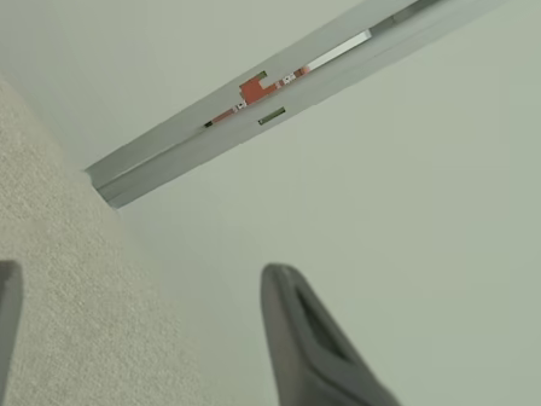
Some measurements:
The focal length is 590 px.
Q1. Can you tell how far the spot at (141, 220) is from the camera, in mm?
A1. 812

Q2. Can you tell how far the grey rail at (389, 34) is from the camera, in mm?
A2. 734

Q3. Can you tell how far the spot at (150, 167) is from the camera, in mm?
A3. 776

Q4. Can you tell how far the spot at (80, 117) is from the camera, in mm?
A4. 723

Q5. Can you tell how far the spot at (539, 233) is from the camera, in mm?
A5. 901

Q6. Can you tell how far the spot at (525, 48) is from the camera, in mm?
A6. 764

